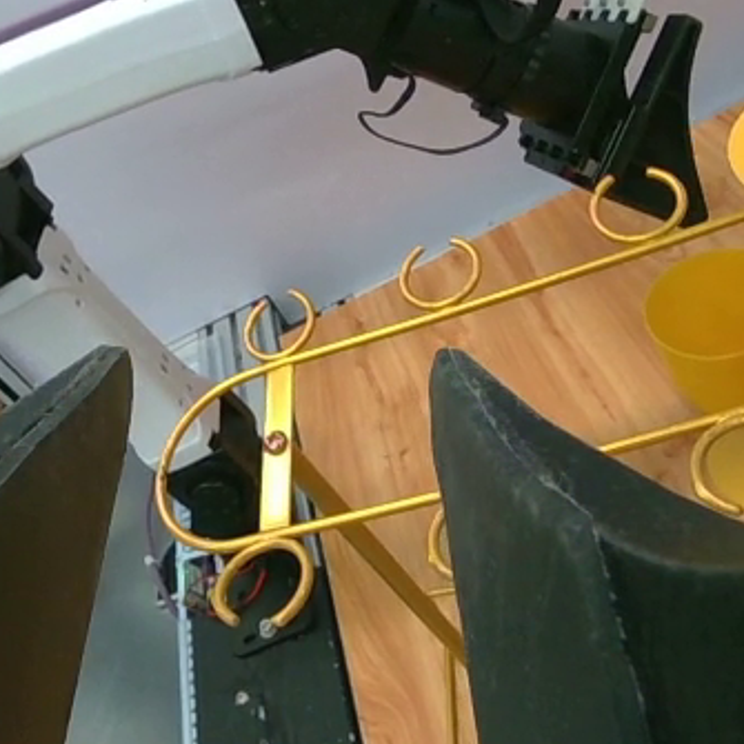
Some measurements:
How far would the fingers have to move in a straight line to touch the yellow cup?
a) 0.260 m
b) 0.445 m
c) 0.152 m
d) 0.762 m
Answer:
b)
